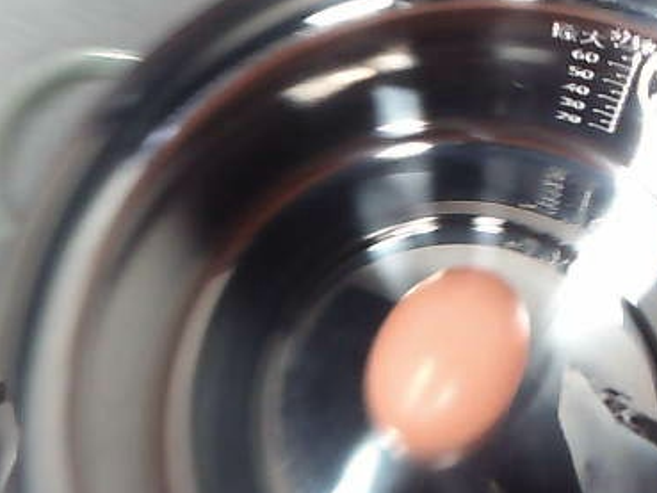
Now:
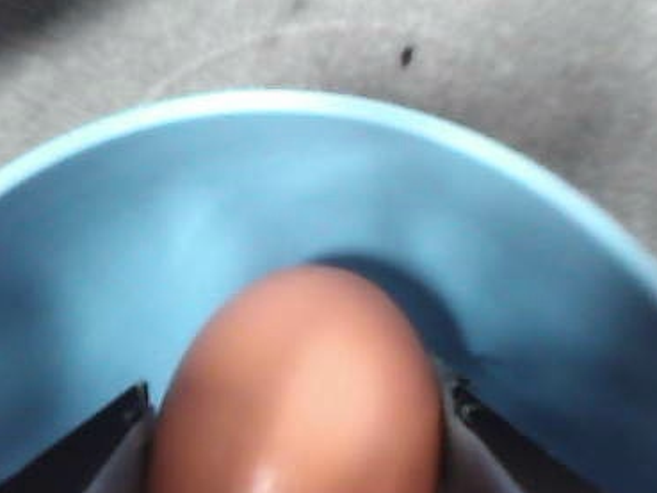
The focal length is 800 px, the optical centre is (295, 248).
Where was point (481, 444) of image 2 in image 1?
on the gripper
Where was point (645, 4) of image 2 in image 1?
out of view
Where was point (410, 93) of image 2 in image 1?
out of view
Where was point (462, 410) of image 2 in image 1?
on the gripper
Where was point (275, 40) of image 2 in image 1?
out of view
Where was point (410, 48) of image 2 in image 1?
out of view
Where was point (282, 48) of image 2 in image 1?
out of view
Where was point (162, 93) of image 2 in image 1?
out of view
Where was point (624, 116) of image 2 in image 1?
out of view
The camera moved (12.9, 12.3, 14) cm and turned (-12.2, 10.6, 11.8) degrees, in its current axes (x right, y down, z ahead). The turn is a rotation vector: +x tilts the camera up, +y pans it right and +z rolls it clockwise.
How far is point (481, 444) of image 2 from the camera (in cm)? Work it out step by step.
Match in image 1: it moves with the camera, so can't triangulate
Estimated depth ≈ 10.6 cm
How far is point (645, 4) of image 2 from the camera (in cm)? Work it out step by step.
Match in image 1: out of view, so can't triangulate
Estimated depth ≈ 16.0 cm
